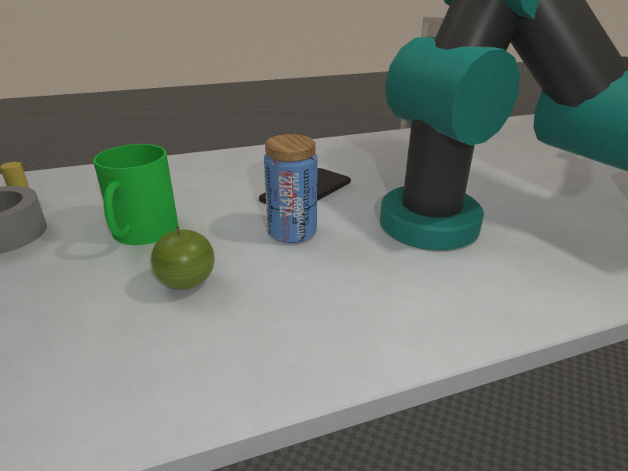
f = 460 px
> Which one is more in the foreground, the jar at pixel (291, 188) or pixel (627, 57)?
The jar at pixel (291, 188).
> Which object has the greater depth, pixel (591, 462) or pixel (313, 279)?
Pixel (591, 462).
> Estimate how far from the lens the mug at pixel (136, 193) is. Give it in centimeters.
56.8 cm.
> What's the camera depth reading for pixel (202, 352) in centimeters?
43.8 cm.
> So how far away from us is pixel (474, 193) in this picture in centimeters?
74.5 cm.
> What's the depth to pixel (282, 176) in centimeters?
55.5 cm.
